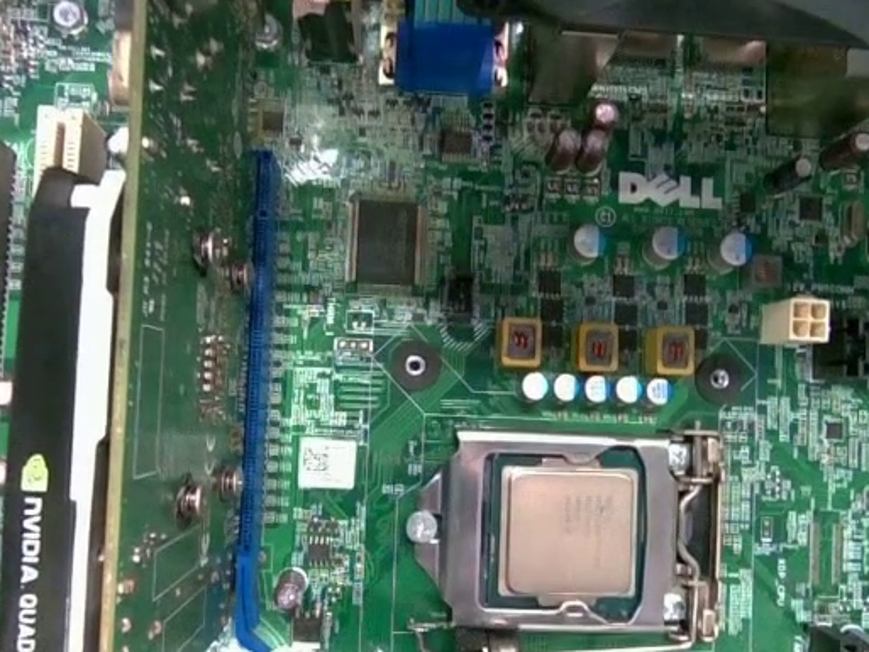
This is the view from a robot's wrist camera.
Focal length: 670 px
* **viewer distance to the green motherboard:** 15.9cm
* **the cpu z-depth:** 15.6cm
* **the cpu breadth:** 3.2cm
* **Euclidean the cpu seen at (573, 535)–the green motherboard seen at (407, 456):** 4.3cm
